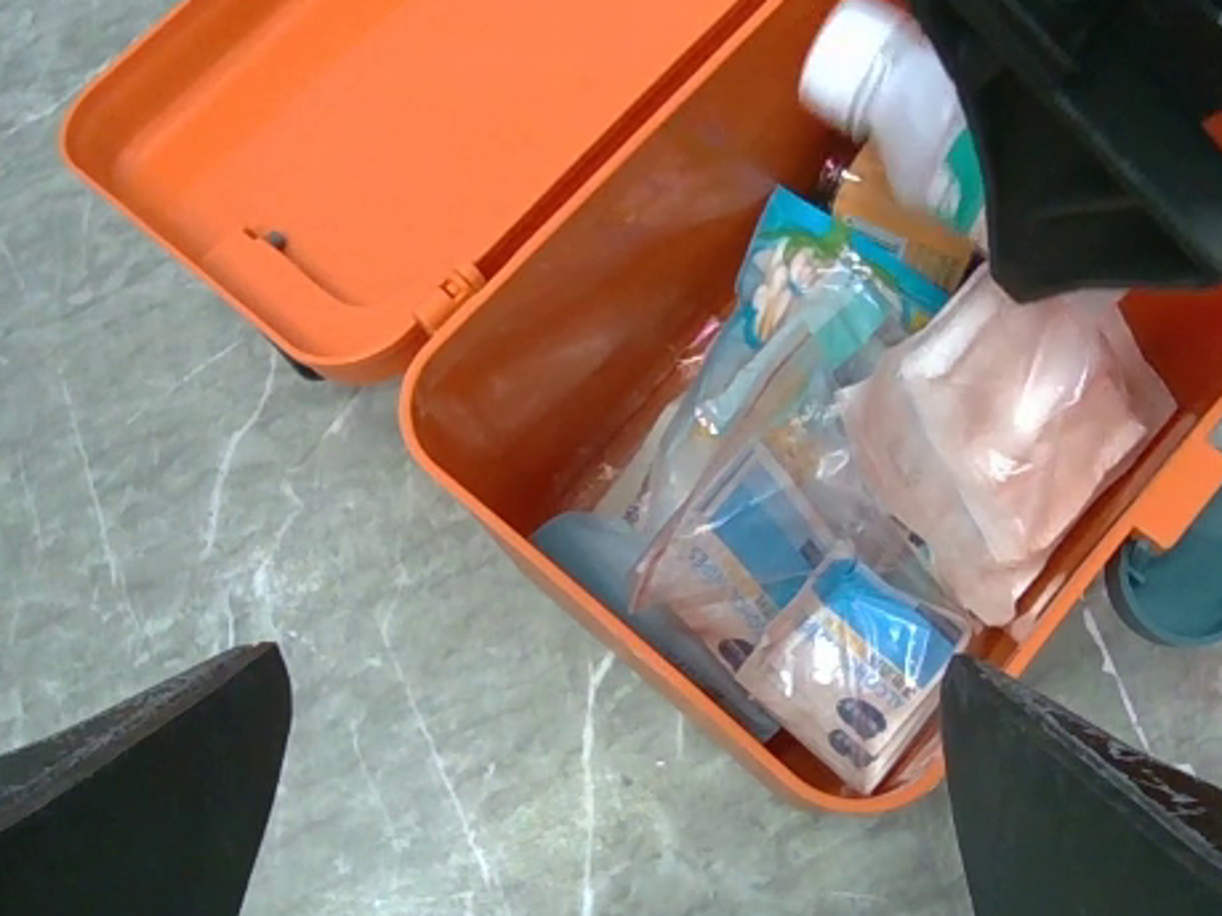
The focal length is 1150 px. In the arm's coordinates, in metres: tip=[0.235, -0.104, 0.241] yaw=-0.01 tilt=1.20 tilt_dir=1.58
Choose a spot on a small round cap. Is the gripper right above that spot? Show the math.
Small round cap: at (869, 22)
Going straight down, the gripper lands at: (671, 820)
Error right in the picture ≈ 0.054 m
Error up in the picture ≈ 0.188 m
Picture right, in the arm's axes = (cos(yaw), sin(yaw)) = (cos(-0.01), sin(-0.01)) = (1.000, -0.010)
Picture up, in the arm's axes = (-sin(yaw), cos(yaw)) = (0.010, 1.000)
Move = error right × picture right + error up × picture up = 0.054 × (1.000, -0.010) + 0.188 × (0.010, 1.000) = (0.056, 0.187) m
Target = tip + move = (0.235, -0.104) + (0.056, 0.187) = (0.291, 0.083) m
Length of the move = √(0.056² + 0.187²) = 0.195 m
Lined up (within 0.02 m)? 0.195 ≥ 0.02, so no
